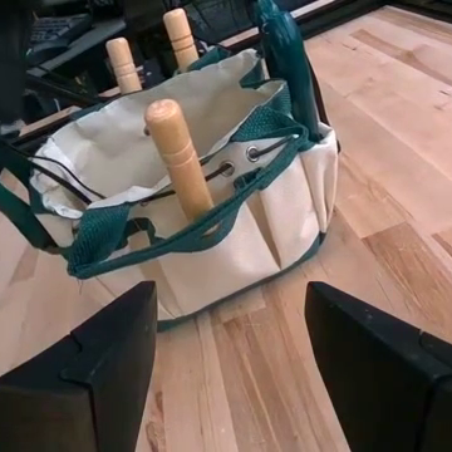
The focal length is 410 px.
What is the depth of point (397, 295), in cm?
27.4
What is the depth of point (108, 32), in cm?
107.9
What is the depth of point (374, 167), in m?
0.381
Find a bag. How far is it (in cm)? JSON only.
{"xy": [126, 237], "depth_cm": 23.7}
